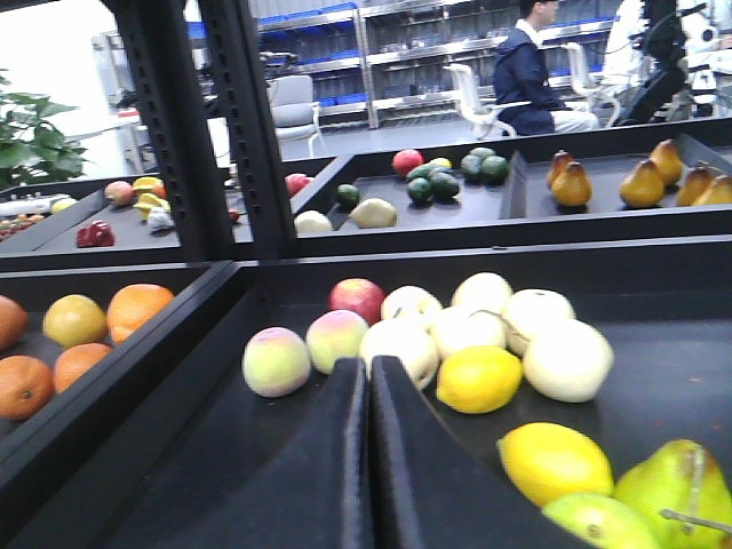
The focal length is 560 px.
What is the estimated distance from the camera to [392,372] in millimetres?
108

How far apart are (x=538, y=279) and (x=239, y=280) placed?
1.459ft

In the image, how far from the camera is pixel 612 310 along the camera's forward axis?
29.08 inches

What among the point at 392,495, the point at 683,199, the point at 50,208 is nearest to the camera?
the point at 392,495

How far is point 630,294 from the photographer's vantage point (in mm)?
772

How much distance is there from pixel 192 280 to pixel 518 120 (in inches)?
101.89

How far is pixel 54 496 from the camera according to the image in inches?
19.50

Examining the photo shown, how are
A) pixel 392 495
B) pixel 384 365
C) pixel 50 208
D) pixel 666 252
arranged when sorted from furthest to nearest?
pixel 50 208 > pixel 666 252 > pixel 384 365 > pixel 392 495

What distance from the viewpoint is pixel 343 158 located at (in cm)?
157.8

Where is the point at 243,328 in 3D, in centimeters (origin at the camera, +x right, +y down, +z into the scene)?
(-17.5, 10.5, 82.3)

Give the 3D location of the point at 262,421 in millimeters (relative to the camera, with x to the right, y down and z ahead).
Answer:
(-110, 179, 616)

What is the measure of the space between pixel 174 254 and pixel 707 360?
0.834 meters

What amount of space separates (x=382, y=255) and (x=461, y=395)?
32.6cm

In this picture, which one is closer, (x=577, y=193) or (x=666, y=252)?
(x=666, y=252)

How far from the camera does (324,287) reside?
867 mm

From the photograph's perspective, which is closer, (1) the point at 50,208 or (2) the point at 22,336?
(2) the point at 22,336

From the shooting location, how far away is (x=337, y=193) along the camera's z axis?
4.375 feet

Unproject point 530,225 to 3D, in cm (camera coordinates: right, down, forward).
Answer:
(25.6, -4.8, 87.7)

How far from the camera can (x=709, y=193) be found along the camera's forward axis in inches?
35.82

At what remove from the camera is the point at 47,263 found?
109.9cm

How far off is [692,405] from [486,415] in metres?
0.193

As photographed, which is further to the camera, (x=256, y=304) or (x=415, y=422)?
(x=256, y=304)

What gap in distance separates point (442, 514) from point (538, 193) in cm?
127.0
